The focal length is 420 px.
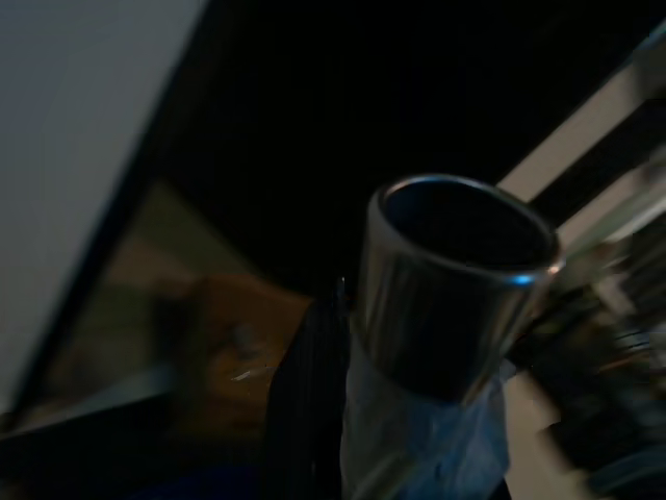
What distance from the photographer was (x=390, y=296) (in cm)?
8.9

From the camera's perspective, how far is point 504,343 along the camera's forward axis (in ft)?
0.28

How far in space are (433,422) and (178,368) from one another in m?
0.78

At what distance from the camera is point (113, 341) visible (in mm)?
792

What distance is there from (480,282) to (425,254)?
0.038 ft

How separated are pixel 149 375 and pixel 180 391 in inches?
2.92

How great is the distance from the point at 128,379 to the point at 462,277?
33.11 inches

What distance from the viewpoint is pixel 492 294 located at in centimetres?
7.7

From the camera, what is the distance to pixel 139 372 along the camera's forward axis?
2.587ft

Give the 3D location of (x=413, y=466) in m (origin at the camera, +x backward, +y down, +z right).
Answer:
(-0.108, 0.056, 0.022)

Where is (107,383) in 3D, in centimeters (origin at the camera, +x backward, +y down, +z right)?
(-75.7, 24.2, -41.1)

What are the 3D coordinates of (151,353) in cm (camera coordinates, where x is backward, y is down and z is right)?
(-80.9, 19.8, -35.2)

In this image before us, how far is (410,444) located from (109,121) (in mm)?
342

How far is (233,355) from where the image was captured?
0.87 metres

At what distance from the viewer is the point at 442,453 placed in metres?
0.11

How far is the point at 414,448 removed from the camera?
10.4 cm

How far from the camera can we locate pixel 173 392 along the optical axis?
0.79 metres
